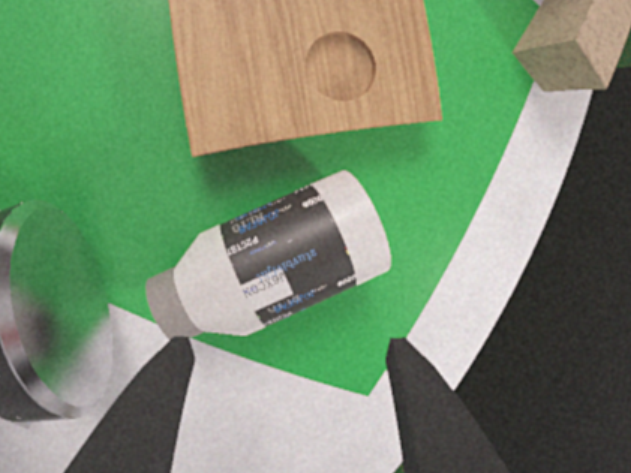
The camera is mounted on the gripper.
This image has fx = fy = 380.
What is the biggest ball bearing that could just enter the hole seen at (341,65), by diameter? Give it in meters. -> 0.030
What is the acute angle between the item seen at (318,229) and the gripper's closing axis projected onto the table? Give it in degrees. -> 22
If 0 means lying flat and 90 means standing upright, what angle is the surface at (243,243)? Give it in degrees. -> 47
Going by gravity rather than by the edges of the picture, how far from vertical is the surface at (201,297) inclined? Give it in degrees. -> 58
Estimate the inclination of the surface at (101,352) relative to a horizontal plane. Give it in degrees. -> 90
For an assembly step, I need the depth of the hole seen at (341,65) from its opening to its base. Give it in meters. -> 0.005
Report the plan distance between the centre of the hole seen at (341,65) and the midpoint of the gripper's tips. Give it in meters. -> 0.099
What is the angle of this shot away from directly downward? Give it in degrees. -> 19
